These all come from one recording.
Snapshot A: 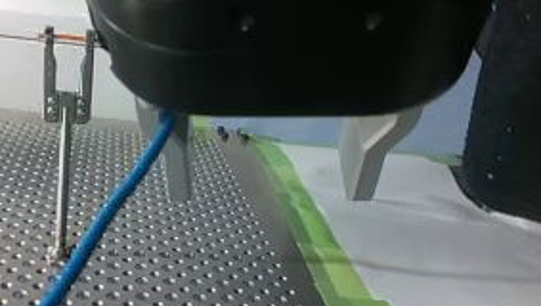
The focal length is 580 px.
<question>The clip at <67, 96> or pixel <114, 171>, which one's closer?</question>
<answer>the clip at <67, 96></answer>
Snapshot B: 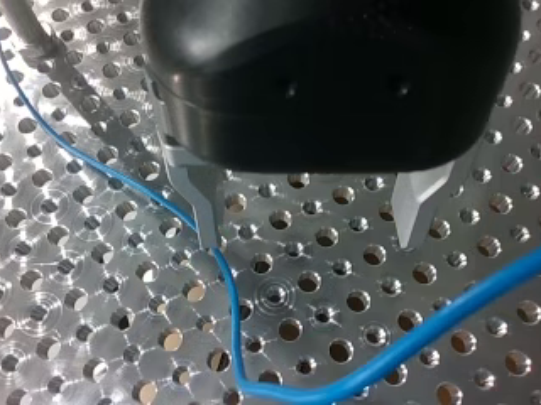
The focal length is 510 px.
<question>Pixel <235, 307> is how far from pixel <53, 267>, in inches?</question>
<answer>around 3.0 inches</answer>
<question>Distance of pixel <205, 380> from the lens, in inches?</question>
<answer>around 7.3 inches</answer>
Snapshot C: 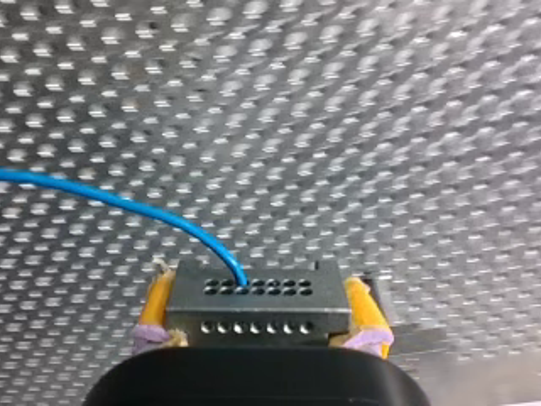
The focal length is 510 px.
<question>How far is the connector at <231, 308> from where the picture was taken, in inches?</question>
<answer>around 4.6 inches</answer>
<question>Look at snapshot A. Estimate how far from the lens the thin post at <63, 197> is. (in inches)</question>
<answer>around 16.4 inches</answer>
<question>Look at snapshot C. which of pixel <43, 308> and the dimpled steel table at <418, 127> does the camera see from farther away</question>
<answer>pixel <43, 308></answer>
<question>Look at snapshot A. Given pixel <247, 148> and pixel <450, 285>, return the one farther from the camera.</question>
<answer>pixel <247, 148></answer>
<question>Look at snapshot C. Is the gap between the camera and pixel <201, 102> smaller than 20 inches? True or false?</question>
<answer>true</answer>
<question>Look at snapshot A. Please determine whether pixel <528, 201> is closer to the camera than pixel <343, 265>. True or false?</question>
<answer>false</answer>
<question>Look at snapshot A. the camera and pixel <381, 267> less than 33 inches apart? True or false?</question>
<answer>true</answer>
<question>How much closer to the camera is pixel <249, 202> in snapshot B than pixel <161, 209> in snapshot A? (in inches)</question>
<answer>12.8 inches</answer>
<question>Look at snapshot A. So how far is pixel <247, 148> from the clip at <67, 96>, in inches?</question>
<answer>around 15.8 inches</answer>
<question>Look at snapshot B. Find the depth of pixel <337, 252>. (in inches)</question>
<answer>around 8.0 inches</answer>
